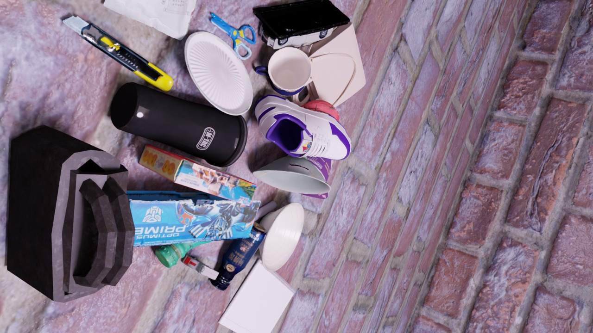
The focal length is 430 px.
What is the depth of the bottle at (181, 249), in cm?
82.0
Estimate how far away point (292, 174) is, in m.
0.897
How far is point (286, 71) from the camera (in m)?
0.833
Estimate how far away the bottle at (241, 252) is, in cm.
92.5
